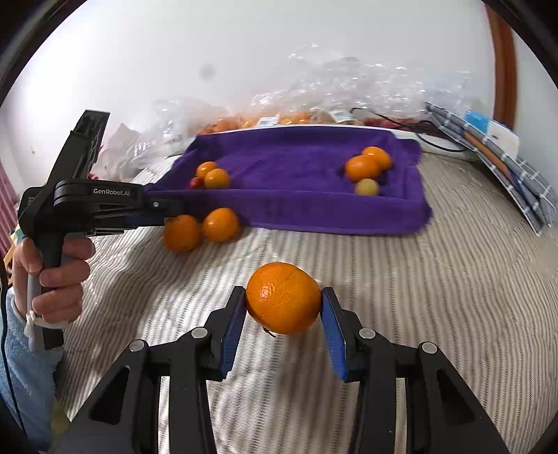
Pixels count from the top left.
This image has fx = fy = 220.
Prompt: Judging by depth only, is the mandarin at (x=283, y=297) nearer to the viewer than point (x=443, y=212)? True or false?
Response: True

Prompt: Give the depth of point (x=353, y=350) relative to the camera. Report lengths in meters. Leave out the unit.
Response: 0.069

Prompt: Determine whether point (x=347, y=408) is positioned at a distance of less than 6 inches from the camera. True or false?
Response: True

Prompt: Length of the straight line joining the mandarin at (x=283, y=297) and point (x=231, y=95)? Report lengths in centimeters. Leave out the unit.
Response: 56.2

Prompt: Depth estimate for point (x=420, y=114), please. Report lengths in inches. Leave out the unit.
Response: 11.6

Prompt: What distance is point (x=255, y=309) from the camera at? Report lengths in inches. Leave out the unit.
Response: 4.2

